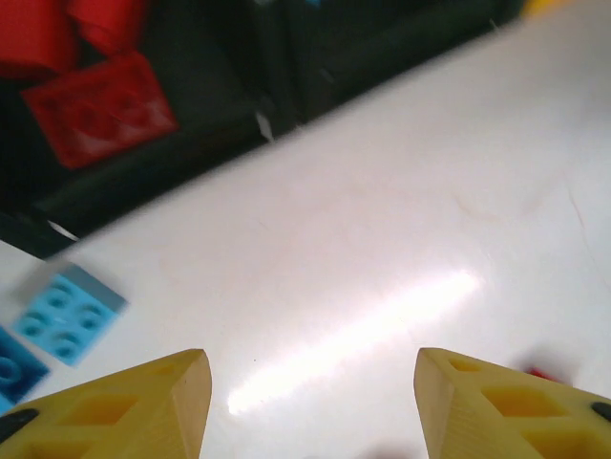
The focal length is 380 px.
If I flick the light blue lego at (62,312) sideways toward whichever left-or-right border of the image is closest, does it go right or left?
Left.
In top-left-origin pixel coordinates, is the y of the light blue lego at (62,312) minus the y of the red lego at (96,107) positive or negative?
Positive.
Of the two upright gridlines in a rule-of-thirds overlay, which one, left or right, is more distant from the light blue lego at (62,312)?
Right.
